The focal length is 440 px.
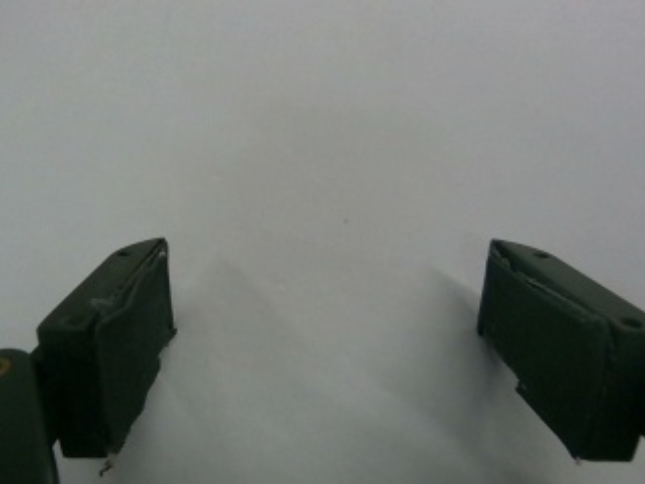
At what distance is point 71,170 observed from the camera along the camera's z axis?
0.399 ft

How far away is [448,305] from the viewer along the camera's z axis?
11.2 centimetres

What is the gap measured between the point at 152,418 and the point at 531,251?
0.283ft

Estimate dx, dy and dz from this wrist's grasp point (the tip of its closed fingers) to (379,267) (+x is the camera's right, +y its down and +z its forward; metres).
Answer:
(0.015, -0.002, 0.003)

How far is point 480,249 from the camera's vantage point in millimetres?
120

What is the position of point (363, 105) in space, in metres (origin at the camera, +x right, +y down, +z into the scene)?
(0.013, -0.044, 0.143)

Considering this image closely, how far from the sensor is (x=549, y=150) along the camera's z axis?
13.9cm

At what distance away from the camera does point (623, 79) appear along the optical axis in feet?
0.519

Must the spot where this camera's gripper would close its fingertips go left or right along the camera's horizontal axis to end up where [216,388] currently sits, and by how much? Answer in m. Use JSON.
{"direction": "left", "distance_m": 0.024}

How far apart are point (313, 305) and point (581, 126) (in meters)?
0.106

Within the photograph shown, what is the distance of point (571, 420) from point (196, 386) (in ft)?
0.237

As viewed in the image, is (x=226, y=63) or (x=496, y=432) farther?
(x=226, y=63)

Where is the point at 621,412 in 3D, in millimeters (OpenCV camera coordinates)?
(42, 24, 65)

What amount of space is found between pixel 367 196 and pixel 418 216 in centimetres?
1.5

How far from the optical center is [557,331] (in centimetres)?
7.1

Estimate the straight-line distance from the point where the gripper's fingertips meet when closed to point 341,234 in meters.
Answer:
0.013

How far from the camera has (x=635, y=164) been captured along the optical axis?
13.9cm

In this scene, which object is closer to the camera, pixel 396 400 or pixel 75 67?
pixel 396 400

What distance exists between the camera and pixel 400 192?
0.417 ft

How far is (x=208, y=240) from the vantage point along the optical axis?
0.115m

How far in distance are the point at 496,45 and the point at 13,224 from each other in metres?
0.169

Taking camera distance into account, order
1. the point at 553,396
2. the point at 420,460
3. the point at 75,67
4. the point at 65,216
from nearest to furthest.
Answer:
the point at 553,396, the point at 420,460, the point at 65,216, the point at 75,67

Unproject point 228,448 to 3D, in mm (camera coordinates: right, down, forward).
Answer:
(-20, 44, 92)

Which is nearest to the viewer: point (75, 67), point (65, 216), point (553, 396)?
point (553, 396)

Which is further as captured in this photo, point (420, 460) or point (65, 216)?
point (65, 216)

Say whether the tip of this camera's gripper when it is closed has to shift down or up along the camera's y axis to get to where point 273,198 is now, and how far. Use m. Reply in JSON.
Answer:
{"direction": "up", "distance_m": 0.021}
